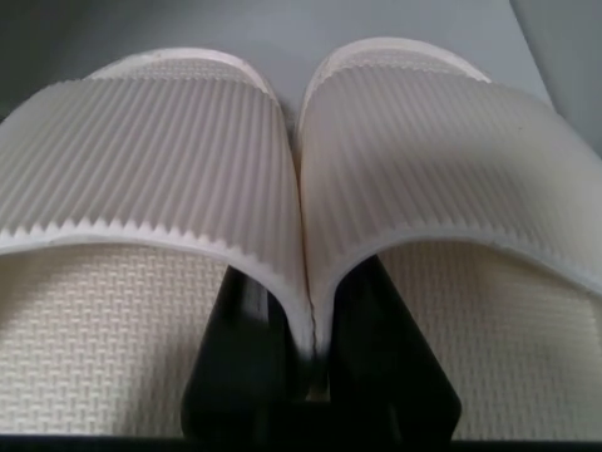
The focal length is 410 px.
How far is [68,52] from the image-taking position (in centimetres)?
19.0

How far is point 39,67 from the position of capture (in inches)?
7.36

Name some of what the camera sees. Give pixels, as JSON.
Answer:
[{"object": "slippers", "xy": [171, 163]}]

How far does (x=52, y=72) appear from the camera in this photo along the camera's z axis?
18.6 centimetres

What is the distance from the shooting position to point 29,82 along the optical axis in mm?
183

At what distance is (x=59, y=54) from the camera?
0.190 m
